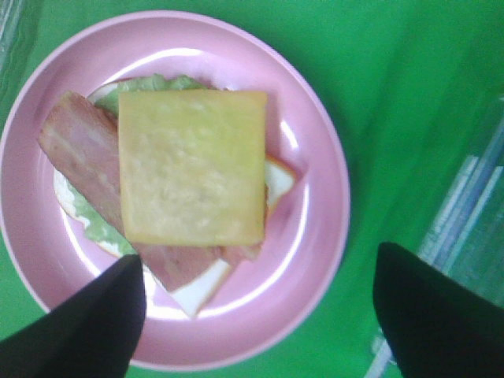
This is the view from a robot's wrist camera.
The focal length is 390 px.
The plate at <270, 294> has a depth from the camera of 0.24 m.
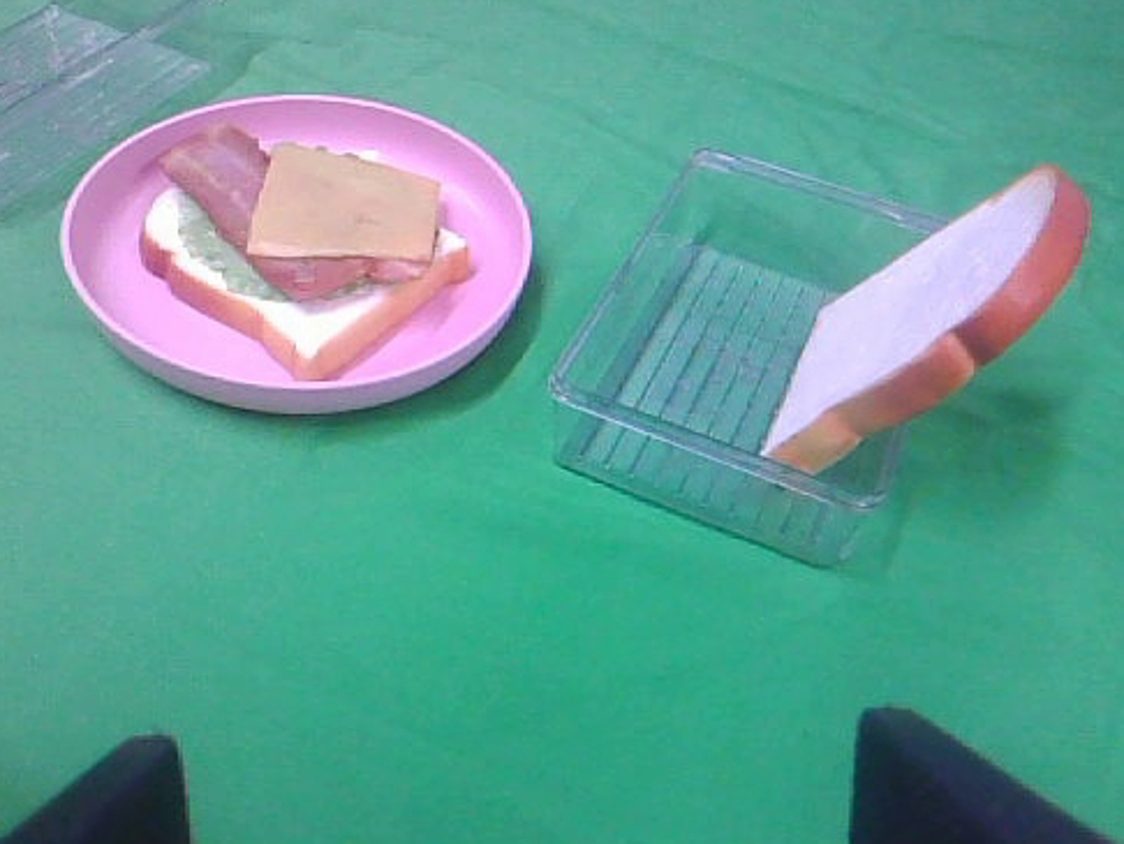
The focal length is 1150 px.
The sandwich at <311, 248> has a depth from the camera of 0.50 m.
